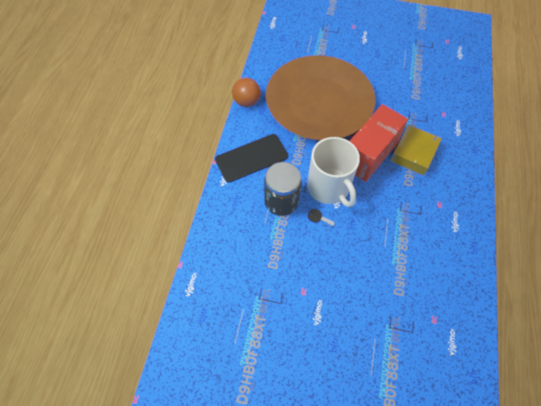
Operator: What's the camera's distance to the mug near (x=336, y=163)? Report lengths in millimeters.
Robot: 877 mm
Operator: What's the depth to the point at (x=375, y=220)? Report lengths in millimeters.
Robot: 845 mm
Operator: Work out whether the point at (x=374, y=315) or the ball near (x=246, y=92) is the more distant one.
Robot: the ball near (x=246, y=92)
